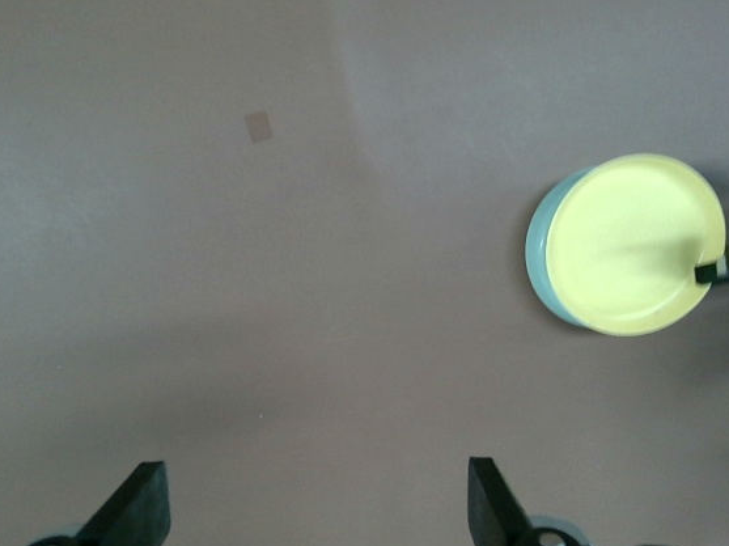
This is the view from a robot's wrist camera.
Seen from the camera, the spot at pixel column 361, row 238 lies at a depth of 21.8 inches.
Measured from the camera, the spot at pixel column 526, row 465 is 23.5 inches away.
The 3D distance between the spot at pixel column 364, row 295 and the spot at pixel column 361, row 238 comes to 2.4 inches.
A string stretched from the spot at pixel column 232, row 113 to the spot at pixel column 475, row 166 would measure 10.4 inches.
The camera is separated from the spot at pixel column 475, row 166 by 21.7 inches.
